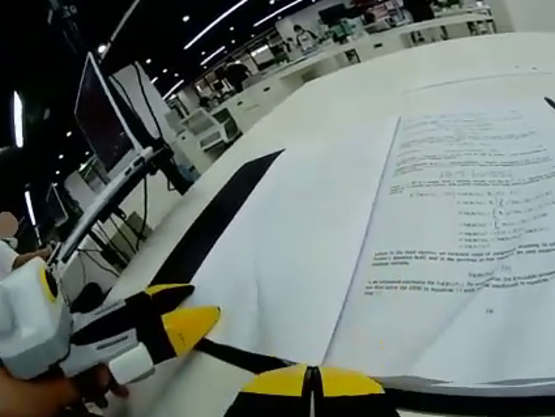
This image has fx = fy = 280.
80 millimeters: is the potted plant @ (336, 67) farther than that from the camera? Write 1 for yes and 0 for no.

No potted plant visible

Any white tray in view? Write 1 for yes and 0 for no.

0

I want to know how far the spot at pixel (238, 68) is from the camera. Give it in mm.

4617 millimeters

What's the camera's distance to the spot at pixel (253, 56)? Give it in mm.

5472 millimeters

Locate a printed page with one point.

(492, 229)

